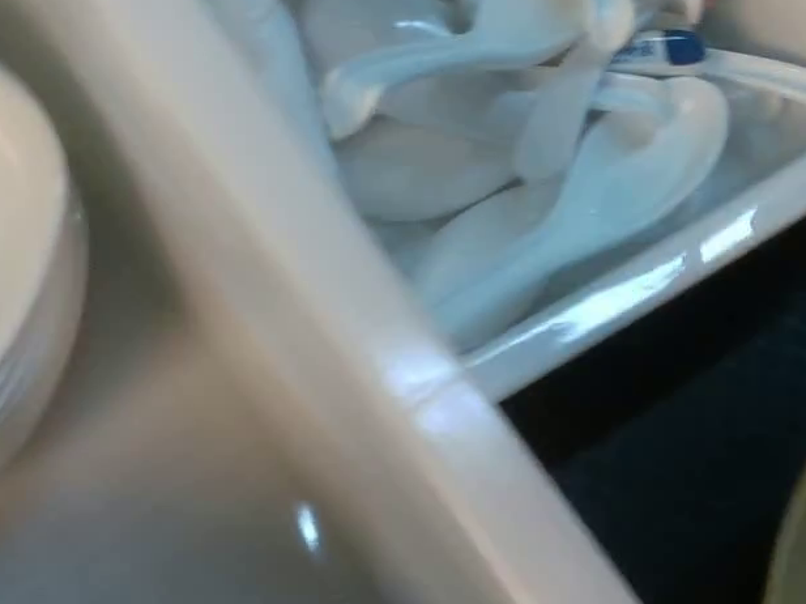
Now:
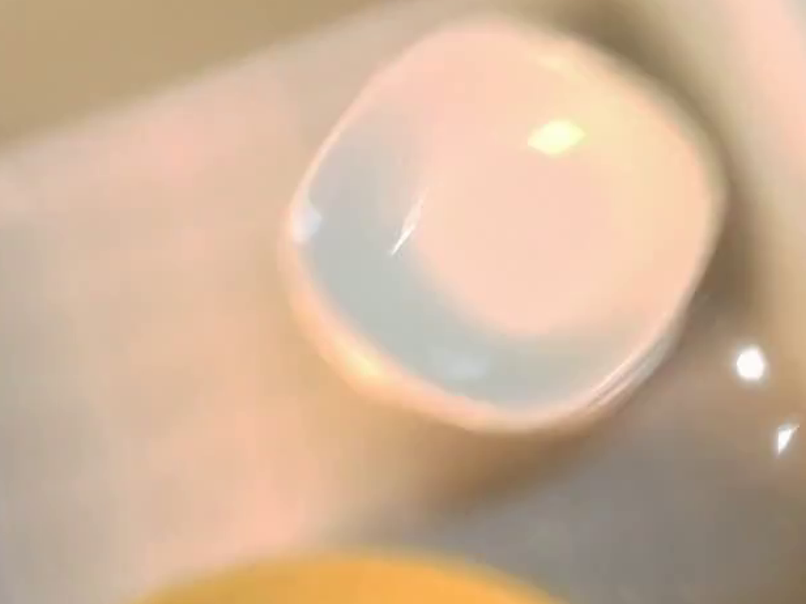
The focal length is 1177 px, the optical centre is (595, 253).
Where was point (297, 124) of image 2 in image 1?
out of view
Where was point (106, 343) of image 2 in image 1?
out of view
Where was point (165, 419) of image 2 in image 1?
out of view
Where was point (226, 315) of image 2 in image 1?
out of view
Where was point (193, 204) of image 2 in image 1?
out of view
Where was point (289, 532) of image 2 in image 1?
out of view
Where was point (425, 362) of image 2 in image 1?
out of view
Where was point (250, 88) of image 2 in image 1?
out of view
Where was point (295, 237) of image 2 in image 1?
out of view
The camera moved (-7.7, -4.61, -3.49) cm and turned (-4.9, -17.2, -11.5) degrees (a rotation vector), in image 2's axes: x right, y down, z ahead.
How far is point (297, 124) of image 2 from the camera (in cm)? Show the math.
In image 1: out of view, so can't triangulate
Estimated depth ≈ 47.5 cm
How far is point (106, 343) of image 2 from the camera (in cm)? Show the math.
In image 1: out of view, so can't triangulate
Estimated depth ≈ 45.1 cm
